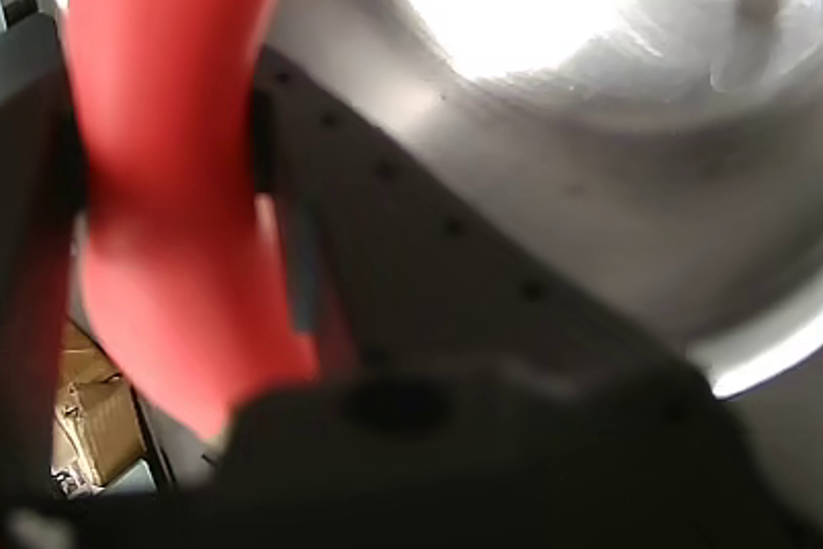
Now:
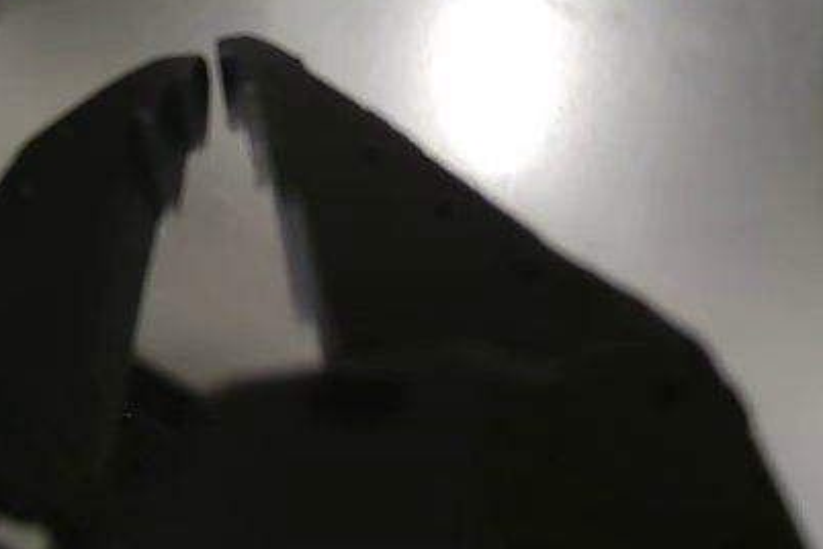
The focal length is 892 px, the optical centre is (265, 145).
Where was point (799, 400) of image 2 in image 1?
out of view
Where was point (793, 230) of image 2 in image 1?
out of view
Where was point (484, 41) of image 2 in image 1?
out of view
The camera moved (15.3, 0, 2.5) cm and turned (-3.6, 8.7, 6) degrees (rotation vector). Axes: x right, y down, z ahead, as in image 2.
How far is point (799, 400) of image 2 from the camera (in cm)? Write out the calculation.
In image 1: out of view, so can't triangulate
Depth by eye: about 14.4 cm
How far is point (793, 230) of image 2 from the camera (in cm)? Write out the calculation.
In image 1: out of view, so can't triangulate
Depth by eye: about 12.5 cm
